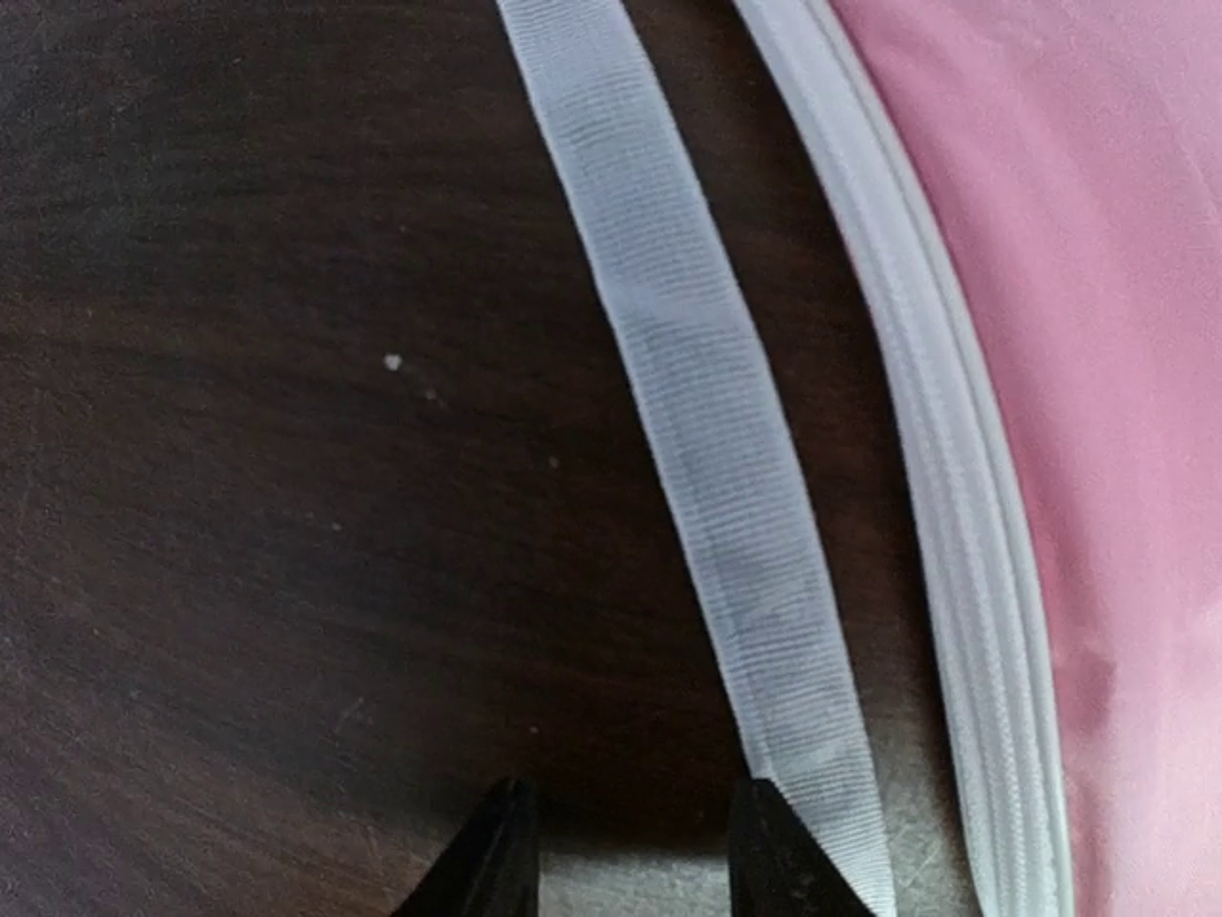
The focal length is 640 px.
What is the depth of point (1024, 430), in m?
0.086
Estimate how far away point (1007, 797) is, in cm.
8.8
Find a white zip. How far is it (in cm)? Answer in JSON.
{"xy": [986, 610], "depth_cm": 8.5}
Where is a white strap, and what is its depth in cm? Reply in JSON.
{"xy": [669, 287], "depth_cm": 9.0}
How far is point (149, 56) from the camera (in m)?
0.093
